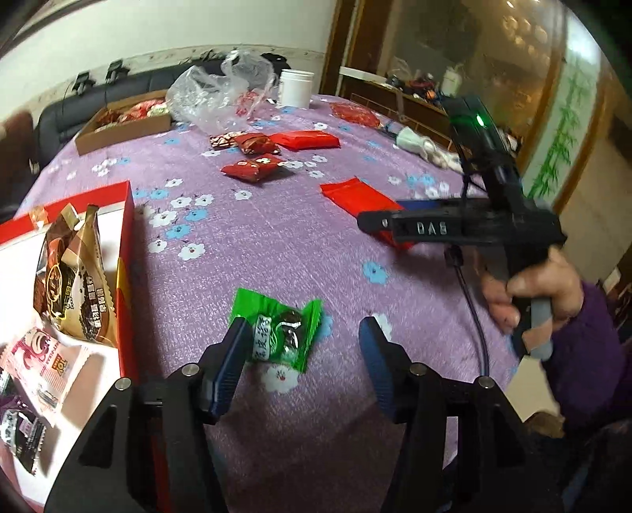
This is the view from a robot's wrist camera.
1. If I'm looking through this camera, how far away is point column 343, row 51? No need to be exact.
129cm
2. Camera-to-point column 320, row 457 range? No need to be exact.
9cm
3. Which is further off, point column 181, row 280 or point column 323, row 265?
point column 323, row 265
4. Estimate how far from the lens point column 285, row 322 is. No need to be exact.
13cm
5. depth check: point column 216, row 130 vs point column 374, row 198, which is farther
point column 216, row 130
